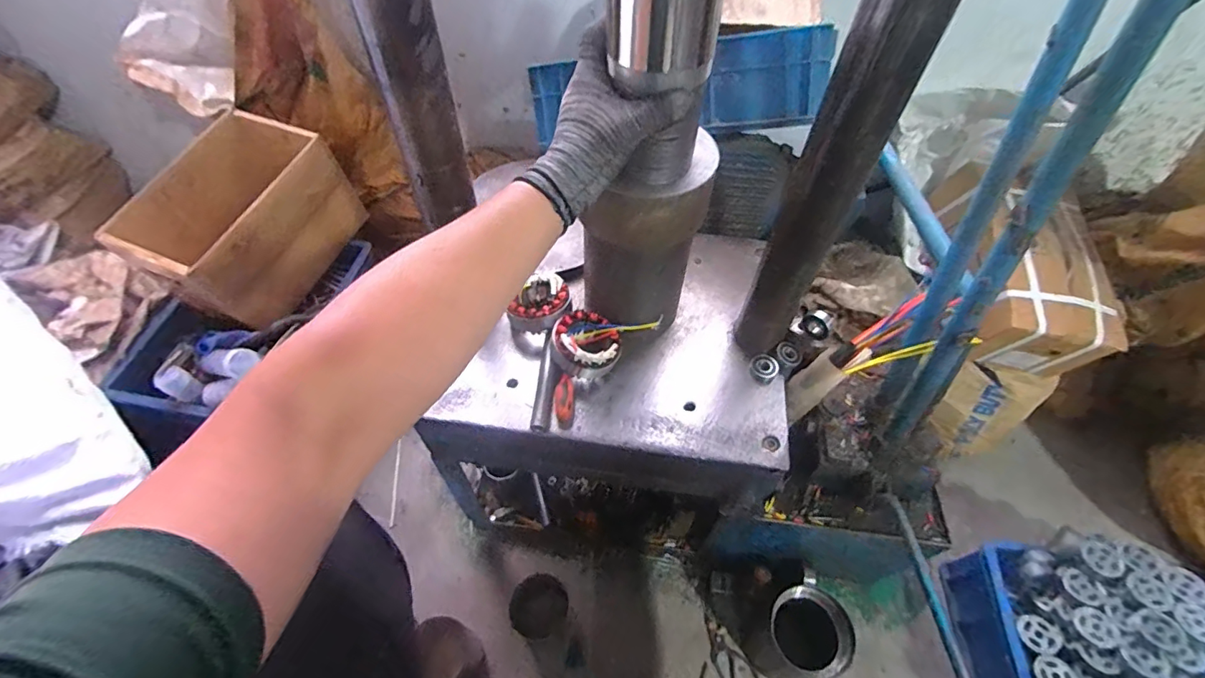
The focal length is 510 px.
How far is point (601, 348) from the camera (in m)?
0.619
